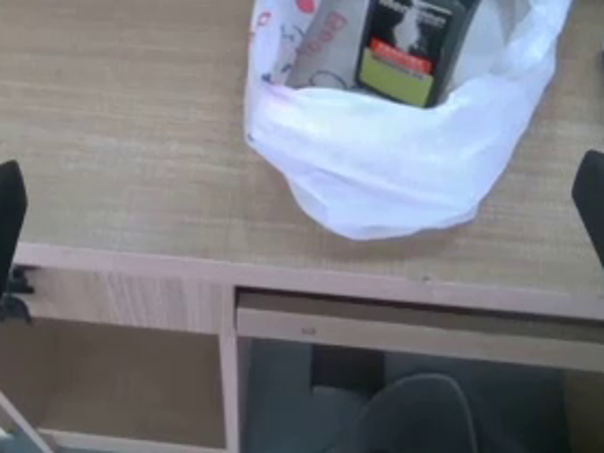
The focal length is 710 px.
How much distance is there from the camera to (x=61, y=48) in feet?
1.71

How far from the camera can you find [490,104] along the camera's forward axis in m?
0.41

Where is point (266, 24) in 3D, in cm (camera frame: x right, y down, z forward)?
(-2.2, -12.5, 43.9)

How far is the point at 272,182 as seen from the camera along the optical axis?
471 millimetres

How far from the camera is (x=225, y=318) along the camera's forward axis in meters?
0.54

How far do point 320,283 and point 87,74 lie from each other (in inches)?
9.12

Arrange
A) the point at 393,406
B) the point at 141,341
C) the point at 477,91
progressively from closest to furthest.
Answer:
1. the point at 477,91
2. the point at 141,341
3. the point at 393,406

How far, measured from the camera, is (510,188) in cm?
48.7

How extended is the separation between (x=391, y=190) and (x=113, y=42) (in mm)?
254

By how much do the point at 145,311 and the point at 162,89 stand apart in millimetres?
169

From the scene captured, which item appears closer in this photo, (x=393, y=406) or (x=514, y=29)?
(x=514, y=29)

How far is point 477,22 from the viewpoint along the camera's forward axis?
566 millimetres

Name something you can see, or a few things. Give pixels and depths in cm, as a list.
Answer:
- bag (406, 134): 39.5 cm
- bottle (417, 5): 44.5 cm

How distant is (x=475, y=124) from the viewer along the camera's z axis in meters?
0.41

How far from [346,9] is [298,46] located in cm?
8.9

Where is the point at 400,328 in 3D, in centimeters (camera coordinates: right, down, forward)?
(7.1, 7.5, 53.1)

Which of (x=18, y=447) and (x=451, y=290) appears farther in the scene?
(x=18, y=447)

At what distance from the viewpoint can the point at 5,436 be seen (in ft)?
3.43
